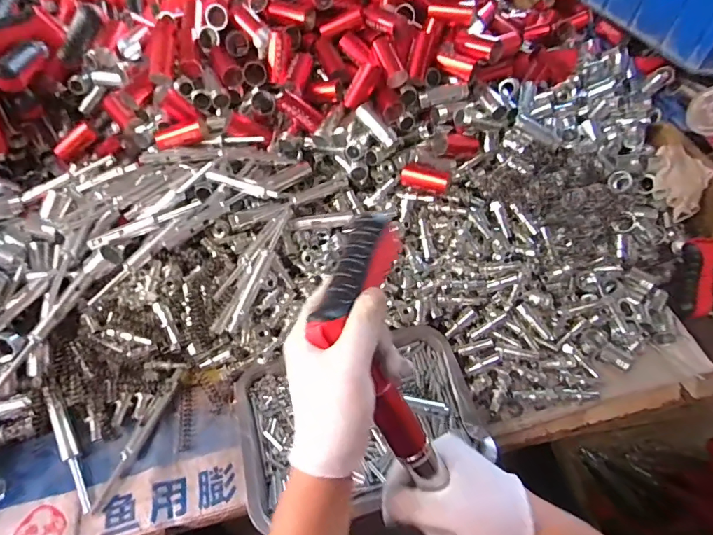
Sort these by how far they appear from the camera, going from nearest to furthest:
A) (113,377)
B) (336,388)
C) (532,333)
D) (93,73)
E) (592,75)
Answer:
(336,388) < (113,377) < (532,333) < (93,73) < (592,75)

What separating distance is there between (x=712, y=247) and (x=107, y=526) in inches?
32.21

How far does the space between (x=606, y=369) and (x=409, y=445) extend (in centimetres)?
35.2

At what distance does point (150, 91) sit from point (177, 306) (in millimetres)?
307

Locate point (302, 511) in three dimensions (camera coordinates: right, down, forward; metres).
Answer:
(-0.037, 0.165, 0.297)

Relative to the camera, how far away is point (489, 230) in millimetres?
581

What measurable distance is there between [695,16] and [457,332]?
1.987ft

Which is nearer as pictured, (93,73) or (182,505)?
(182,505)

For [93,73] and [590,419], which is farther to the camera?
[93,73]

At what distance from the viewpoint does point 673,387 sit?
0.560m

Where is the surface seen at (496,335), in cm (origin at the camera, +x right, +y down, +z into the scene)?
(17.7, 8.6, 55.5)

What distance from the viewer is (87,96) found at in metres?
0.661

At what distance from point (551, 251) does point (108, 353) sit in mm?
559

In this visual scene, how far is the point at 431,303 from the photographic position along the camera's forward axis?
0.565 meters

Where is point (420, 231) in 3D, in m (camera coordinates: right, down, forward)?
(0.083, -0.047, 0.571)

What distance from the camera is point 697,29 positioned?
66.2 cm

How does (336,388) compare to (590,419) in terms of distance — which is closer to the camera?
(336,388)

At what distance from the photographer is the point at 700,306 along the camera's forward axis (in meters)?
0.605

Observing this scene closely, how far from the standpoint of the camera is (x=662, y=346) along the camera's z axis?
58.1 centimetres

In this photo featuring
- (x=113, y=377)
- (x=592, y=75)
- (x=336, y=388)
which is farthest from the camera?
(x=592, y=75)

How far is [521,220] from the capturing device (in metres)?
0.601

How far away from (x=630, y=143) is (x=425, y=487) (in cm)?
63.7

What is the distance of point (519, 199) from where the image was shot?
0.614 meters
